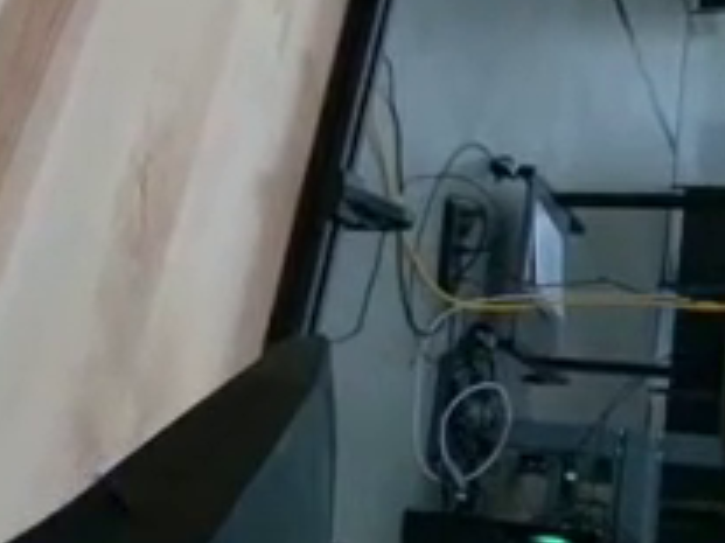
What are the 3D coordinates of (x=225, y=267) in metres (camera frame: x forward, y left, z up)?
(0.544, 0.064, 0.002)

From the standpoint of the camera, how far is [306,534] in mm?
89

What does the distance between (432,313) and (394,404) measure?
0.29 metres

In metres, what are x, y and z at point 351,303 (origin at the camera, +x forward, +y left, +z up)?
(2.624, 0.021, -0.069)

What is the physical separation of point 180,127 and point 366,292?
7.007 feet

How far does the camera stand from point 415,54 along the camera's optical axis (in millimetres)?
2815

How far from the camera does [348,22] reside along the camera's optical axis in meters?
0.64

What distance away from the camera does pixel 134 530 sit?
0.07 metres

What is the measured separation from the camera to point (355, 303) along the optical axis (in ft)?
8.65

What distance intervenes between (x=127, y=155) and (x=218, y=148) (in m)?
0.07

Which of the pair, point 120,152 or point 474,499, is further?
point 474,499

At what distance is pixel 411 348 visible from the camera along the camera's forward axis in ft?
9.29

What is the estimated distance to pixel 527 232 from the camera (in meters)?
3.25

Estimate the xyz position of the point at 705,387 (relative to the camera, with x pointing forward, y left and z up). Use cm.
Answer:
(334.7, -102.7, -34.3)

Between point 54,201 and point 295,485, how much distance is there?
370 millimetres

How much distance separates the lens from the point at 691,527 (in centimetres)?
314.9

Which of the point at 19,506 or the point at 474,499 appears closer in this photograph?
the point at 19,506

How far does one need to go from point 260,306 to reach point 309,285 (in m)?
0.03

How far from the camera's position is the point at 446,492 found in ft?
9.67

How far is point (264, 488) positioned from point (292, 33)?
0.54 metres
